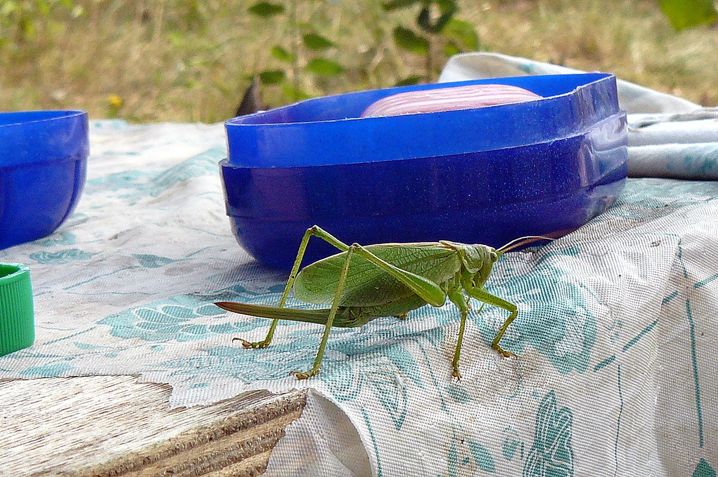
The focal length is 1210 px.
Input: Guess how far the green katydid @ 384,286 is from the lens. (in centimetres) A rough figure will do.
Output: 21
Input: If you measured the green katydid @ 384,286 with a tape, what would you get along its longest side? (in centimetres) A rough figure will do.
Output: 6
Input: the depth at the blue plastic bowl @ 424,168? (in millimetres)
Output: 253
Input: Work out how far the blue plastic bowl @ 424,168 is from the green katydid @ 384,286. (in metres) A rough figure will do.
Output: 0.05
